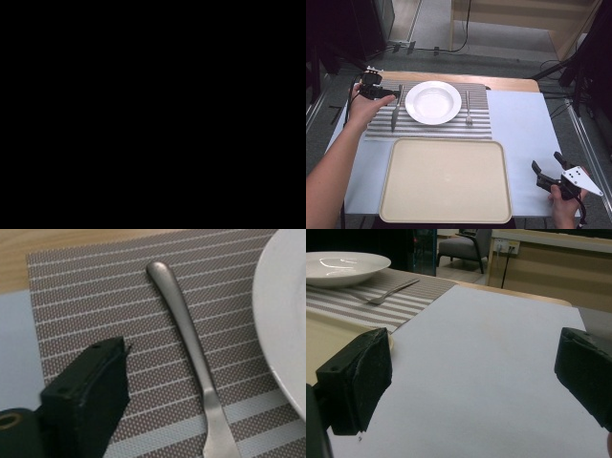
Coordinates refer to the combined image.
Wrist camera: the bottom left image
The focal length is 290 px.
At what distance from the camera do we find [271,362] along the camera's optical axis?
154mm

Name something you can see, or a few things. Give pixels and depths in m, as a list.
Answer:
- knife [202, 374]: 0.187 m

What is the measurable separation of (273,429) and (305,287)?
0.102 m

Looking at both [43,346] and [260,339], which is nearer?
[260,339]

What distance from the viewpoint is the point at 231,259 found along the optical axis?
0.233 meters

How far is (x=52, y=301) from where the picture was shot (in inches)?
8.55

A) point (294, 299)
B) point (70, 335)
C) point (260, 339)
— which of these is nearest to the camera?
point (260, 339)

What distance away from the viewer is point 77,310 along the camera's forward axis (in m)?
0.214

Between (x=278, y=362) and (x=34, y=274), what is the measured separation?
0.182m

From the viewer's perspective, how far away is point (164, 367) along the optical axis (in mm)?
193

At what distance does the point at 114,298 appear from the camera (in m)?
0.218

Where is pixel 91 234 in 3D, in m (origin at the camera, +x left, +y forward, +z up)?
(0.051, 0.266, 0.094)

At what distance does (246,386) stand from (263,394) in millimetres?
13

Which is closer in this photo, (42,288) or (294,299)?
(294,299)

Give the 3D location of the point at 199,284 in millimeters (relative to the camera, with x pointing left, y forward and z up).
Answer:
(-36, 222, 45)

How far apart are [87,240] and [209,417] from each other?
184 mm

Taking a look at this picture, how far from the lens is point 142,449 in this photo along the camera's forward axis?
0.563ft

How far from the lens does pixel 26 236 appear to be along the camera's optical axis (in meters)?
0.266
